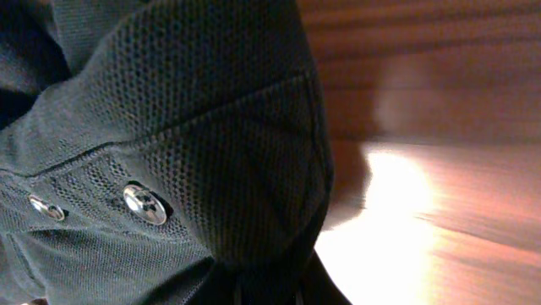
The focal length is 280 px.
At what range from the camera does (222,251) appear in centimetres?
6.8

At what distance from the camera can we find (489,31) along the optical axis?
0.065 meters

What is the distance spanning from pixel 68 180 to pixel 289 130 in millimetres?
74

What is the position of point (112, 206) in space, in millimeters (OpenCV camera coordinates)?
(-49, 17, 87)

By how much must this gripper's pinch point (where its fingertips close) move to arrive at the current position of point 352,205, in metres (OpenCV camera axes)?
(0.034, -0.013, 0.014)

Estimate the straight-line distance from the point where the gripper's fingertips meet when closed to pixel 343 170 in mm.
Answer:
40

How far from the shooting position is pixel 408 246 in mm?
107

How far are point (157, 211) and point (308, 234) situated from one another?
0.141ft

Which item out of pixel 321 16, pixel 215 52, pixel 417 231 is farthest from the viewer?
pixel 417 231

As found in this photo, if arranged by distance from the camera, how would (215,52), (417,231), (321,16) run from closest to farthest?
(215,52) < (321,16) < (417,231)

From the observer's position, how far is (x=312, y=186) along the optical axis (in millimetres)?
76

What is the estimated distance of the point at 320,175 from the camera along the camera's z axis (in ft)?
0.257

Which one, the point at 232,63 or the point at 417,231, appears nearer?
the point at 232,63

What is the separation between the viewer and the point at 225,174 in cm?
6.5

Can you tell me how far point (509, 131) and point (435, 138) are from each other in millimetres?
17

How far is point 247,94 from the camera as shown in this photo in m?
0.065

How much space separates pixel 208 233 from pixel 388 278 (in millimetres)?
92

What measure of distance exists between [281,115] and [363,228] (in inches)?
2.70

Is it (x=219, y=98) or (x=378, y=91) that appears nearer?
(x=219, y=98)

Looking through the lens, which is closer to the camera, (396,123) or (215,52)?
(215,52)

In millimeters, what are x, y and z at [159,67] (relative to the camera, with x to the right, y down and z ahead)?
(-24, -18, 59)

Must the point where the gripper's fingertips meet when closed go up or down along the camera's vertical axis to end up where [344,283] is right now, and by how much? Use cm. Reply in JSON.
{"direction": "down", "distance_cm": 2.9}

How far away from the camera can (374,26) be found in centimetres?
7.6

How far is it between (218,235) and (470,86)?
76mm

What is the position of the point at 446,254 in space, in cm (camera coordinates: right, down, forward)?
(6.7, 3.9, 10.2)

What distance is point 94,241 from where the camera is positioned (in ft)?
0.378

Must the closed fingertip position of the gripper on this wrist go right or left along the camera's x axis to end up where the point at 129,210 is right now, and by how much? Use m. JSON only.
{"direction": "left", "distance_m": 0.042}
